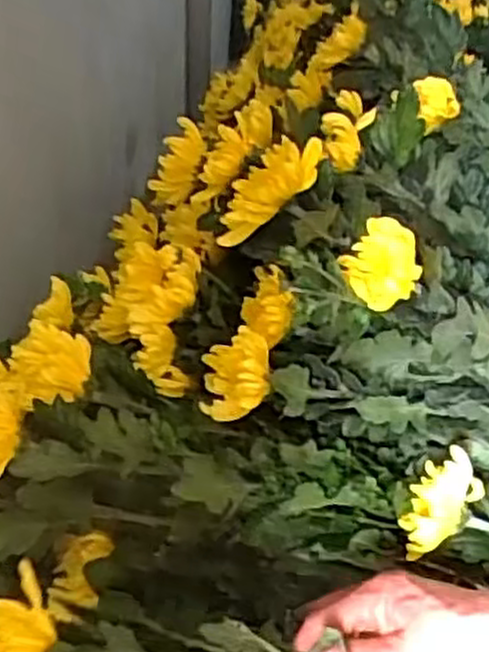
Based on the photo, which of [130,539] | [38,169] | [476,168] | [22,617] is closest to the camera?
[22,617]

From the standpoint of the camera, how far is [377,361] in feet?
1.96

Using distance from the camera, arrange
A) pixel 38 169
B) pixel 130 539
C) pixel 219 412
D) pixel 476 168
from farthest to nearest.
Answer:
pixel 38 169 → pixel 476 168 → pixel 130 539 → pixel 219 412

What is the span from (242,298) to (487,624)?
0.991 ft

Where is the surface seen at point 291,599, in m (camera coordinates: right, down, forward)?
(0.033, 0.192, 0.560)

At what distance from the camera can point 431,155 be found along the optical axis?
2.120 ft

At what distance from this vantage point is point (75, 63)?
169.5 centimetres

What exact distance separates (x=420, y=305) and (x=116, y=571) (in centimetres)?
29.3

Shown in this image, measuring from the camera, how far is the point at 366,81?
735 millimetres

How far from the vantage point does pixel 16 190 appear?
5.321 feet

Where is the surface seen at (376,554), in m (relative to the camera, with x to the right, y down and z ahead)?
(0.097, 0.167, 0.581)

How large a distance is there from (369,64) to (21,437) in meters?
0.47

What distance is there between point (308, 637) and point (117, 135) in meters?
1.42

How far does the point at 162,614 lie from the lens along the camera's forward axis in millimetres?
551

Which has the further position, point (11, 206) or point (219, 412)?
point (11, 206)

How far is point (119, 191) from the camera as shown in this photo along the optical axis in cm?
170.2

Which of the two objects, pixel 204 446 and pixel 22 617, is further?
pixel 204 446

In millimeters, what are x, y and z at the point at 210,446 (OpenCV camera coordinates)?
(-24, 84, 555)

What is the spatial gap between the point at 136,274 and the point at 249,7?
52.66 inches

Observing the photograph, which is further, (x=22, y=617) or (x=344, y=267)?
(x=344, y=267)

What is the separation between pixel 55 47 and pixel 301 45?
521mm

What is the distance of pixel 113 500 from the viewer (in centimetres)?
56.4

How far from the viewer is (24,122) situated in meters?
1.62
